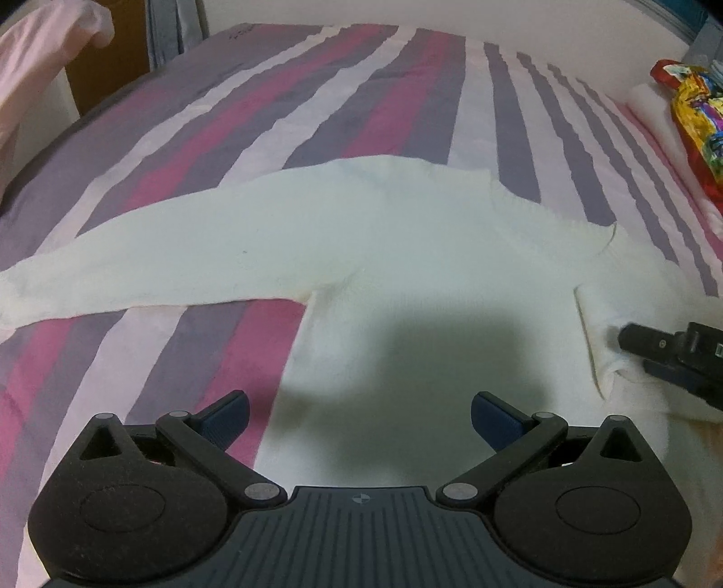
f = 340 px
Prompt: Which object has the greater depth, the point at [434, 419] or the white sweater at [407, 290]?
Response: The white sweater at [407, 290] sits farther back.

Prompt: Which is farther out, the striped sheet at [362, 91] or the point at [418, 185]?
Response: The farther one is the striped sheet at [362, 91].

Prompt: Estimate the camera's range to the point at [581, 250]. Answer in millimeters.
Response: That's 265mm.

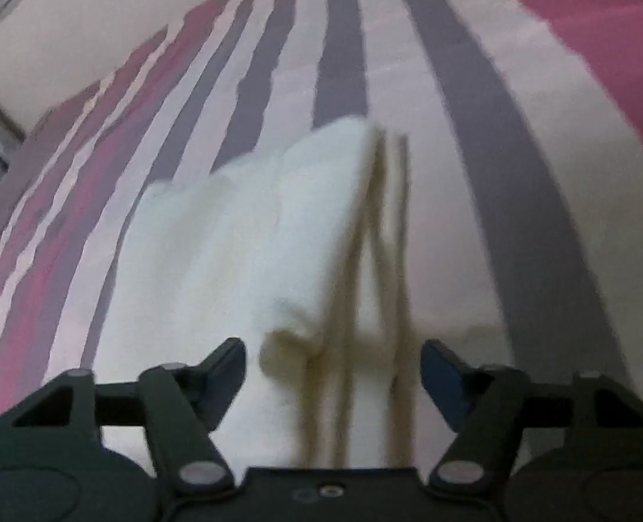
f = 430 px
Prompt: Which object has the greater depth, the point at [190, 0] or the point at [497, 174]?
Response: The point at [190, 0] sits farther back.

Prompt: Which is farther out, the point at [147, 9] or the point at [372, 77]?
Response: The farther one is the point at [147, 9].

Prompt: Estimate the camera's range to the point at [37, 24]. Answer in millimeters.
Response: That's 941mm.

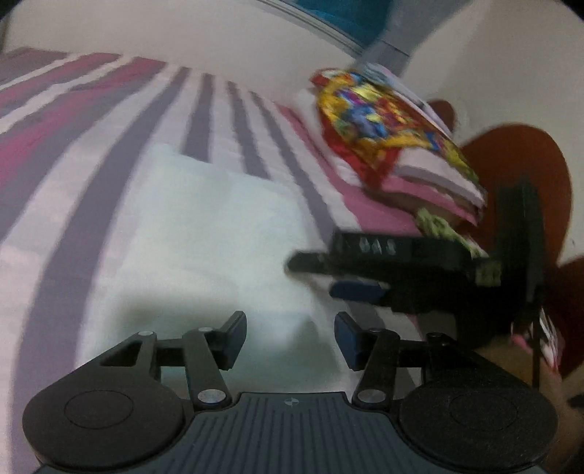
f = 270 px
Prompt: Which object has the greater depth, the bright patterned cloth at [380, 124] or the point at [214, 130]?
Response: The bright patterned cloth at [380, 124] sits farther back.

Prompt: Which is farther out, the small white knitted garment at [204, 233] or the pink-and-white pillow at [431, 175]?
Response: The farther one is the pink-and-white pillow.

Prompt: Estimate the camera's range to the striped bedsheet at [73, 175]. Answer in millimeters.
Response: That's 220mm.

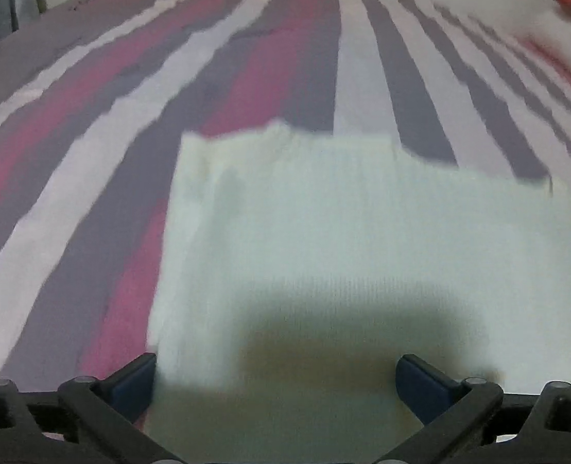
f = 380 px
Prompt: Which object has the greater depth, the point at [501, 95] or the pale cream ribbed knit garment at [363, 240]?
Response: The point at [501, 95] sits farther back.

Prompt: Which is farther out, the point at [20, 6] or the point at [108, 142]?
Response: The farther one is the point at [20, 6].

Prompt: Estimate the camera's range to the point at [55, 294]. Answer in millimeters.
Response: That's 173mm.

